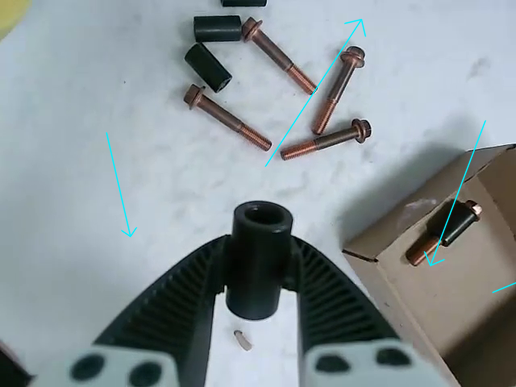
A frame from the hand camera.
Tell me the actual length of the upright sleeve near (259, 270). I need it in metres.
My estimate is 0.041 meters.

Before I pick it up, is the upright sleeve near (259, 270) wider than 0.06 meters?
no

